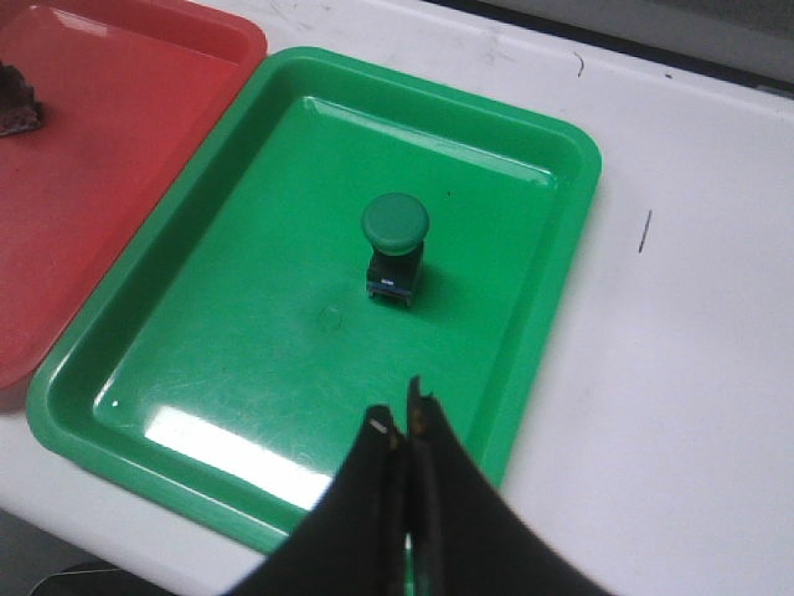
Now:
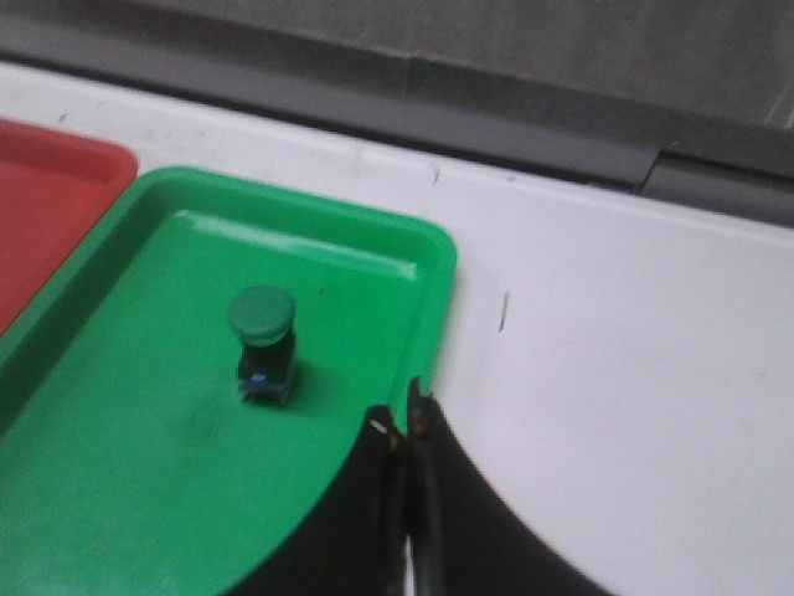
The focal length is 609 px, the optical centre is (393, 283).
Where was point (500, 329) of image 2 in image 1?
[640, 250]
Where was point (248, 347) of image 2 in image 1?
[379, 253]
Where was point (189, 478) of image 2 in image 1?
[320, 366]
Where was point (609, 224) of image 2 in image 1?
[775, 136]
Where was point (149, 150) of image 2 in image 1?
[275, 25]
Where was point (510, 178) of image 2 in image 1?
[666, 74]
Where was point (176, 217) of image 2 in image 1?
[303, 103]
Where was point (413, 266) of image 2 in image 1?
[549, 172]
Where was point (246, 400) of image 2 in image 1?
[373, 298]
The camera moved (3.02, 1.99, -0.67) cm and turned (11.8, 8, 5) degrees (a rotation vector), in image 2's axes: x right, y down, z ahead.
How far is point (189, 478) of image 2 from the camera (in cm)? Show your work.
Same point in image 1: (320, 366)
Lens distortion: small
With the camera's turn undone = (320, 366) rotated by (-11.8, -8, -5) degrees = (239, 514)
Shift in x = 239 − 189 = 50 px
Pixels from centre = 239 − 393 = -154 px
Depth = (focal length × move right − pixels from centre × move ahead) ÷ shift = (609 × 3.02 − (-154) × (-0.67)) ÷ 50 = (1839.18 − 103.18) ÷ 50 = 1736 ÷ 50 = 34.7 cm
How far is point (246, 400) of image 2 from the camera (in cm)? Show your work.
Same point in image 1: (373, 298)
Lens distortion: small
With the camera's turn undone = (373, 298) rotated by (-11.8, -8, -5) degrees = (292, 433)
Shift in x = 292 − 246 = 46 px
Pixels from centre = 292 − 393 = -101 px
Depth = (focal length × move right − pixels from centre × move ahead) ÷ shift = (609 × 3.02 − (-101) × (-0.67)) ÷ 46 = (1839.18 − 67.67) ÷ 46 = 1771.51 ÷ 46 = 38.5 cm
